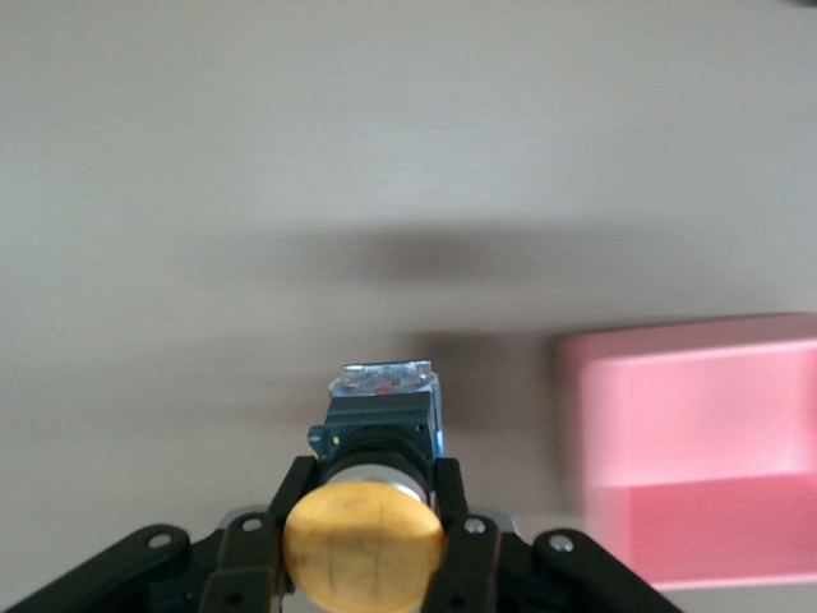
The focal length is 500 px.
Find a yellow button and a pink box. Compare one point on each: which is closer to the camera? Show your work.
Yellow button: at (364, 543), depth ≈ 11.2 cm
Pink box: at (691, 422), depth ≈ 27.3 cm
Comparison: 11.2 < 27.3
Closer to the camera: yellow button
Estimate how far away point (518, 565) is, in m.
0.109
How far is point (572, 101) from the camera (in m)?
0.248
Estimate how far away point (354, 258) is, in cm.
26.6
